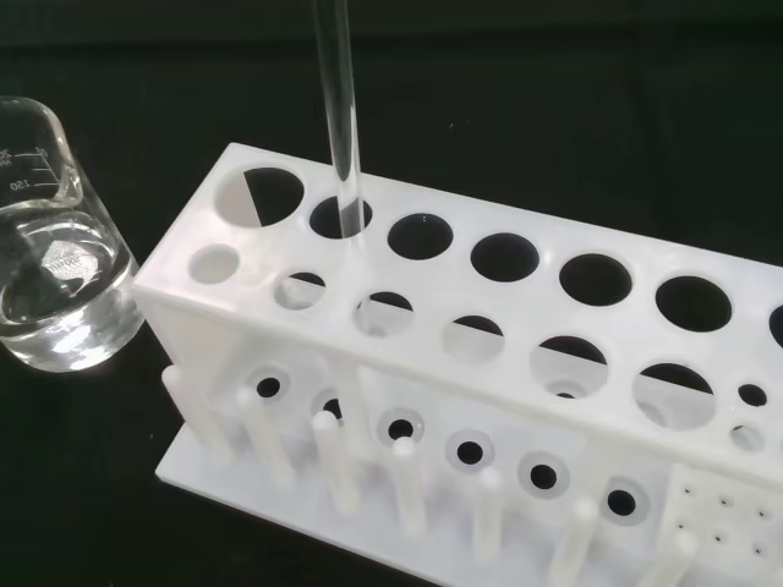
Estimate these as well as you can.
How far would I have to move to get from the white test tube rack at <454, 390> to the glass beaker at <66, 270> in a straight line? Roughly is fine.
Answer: About 17 cm.
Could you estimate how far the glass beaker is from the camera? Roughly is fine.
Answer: About 29 cm.
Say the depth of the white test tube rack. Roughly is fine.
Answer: About 21 cm.
